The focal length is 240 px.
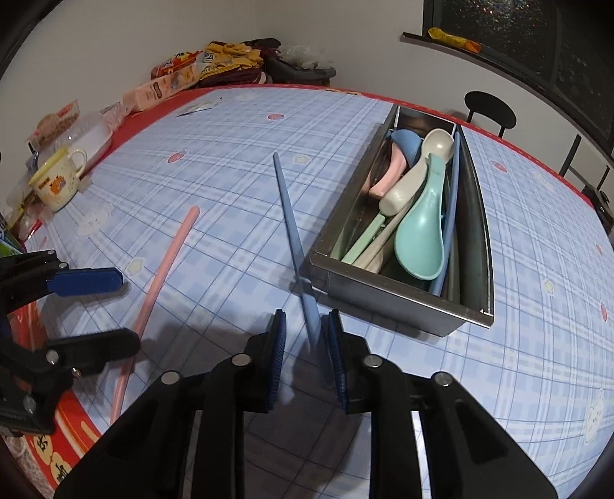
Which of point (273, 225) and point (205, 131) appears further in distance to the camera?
point (205, 131)

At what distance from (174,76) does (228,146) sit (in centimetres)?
61.4

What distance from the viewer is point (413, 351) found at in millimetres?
118

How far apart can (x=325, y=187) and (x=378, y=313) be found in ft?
0.402

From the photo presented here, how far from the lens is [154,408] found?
0.167 ft

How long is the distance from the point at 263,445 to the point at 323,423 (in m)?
0.034

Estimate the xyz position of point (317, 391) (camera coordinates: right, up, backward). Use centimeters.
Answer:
(0.6, -7.1, -10.9)

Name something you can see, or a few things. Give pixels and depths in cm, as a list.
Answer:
- blue chopstick (292, 233): 17.0 cm
- steel tray (403, 311): 11.6 cm

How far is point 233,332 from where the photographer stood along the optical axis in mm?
130

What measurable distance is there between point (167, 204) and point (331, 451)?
0.243m

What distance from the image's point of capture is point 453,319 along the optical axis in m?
0.100

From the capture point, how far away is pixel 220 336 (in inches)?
5.04

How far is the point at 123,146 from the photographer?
33.5cm

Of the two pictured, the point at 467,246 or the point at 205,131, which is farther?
the point at 205,131

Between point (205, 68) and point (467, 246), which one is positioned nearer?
point (467, 246)

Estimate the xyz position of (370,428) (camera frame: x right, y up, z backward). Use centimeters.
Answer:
(3.3, -9.0, -9.5)

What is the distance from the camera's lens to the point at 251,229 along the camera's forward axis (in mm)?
177

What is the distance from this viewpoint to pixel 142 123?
1.338 feet
